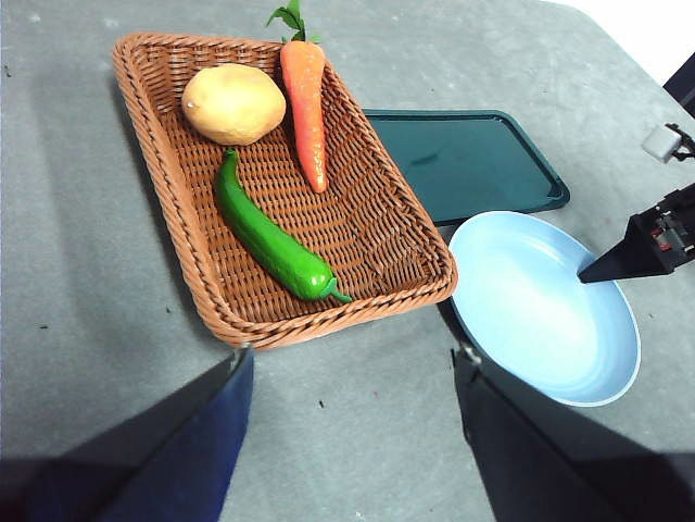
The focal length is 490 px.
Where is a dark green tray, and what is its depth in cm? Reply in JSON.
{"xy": [466, 157], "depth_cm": 56.5}
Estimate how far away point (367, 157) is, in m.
0.423
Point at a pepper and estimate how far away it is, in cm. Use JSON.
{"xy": [267, 233], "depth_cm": 35.1}
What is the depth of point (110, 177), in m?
0.380
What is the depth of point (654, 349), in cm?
49.7
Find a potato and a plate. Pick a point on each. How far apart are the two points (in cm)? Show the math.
Potato: pixel (235, 104), depth ≈ 38.5 cm
Plate: pixel (542, 311), depth ≈ 46.9 cm
Gap in the image plane ≈ 31.9 cm
Depth gap = 46.9 - 38.5 = 8.4 cm
Straight-line distance = √(gap in the image plane² + depth gap²) = √(31.9² + 8.4²) = 33.0 cm
